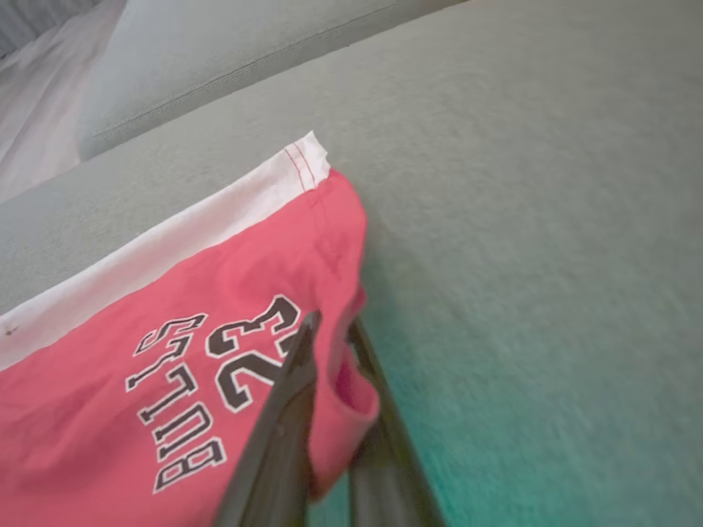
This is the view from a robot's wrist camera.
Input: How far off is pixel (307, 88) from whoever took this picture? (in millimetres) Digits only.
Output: 270
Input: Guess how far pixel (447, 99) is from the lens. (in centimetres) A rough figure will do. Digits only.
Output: 22
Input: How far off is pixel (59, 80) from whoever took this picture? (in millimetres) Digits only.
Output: 1858
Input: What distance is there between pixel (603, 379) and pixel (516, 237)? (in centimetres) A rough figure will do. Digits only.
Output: 6
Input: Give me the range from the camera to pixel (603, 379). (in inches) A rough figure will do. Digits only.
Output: 5
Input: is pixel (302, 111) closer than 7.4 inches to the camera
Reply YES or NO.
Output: NO.
